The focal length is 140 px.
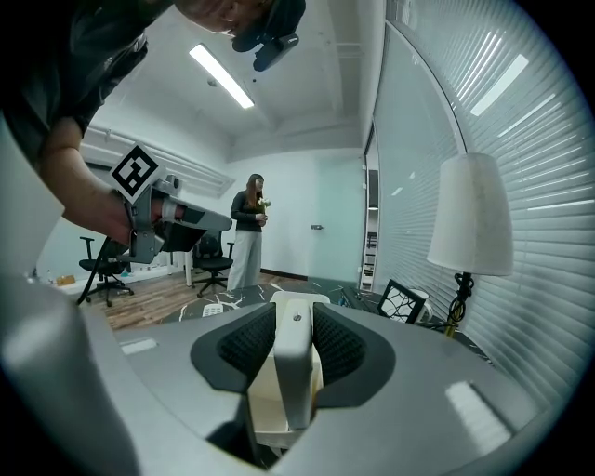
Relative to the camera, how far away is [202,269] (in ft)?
5.34

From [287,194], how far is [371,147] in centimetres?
163.9

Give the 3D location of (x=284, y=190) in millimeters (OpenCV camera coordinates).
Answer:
(-238, -875, 2582)

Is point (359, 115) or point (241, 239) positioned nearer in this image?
point (241, 239)

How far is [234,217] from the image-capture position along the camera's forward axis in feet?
4.94

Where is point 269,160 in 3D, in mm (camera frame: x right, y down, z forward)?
(-572, -1584, 2693)

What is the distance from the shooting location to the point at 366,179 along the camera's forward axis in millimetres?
2106

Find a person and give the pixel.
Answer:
(246,236)

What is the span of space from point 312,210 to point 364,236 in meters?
0.98

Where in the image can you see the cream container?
[265, 395]

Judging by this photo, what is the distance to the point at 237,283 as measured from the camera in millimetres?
1611

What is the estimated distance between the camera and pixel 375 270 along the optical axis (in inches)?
51.57

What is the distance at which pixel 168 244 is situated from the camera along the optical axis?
0.18 m

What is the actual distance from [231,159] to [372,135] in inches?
121.72

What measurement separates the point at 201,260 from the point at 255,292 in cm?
174.0

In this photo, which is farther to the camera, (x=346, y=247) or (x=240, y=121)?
(x=240, y=121)

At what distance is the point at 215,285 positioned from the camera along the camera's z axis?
1.94m

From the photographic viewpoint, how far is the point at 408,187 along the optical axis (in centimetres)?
67.8

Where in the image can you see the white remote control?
[293, 373]

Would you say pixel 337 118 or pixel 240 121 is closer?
pixel 337 118

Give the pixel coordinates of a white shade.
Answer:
(469,218)
